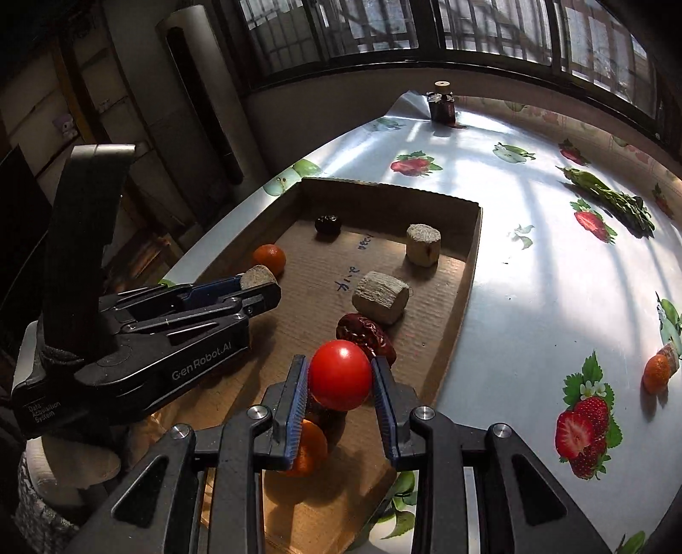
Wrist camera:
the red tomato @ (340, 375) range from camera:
11 cm
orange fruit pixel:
(310, 448)
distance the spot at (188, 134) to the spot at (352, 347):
196 cm
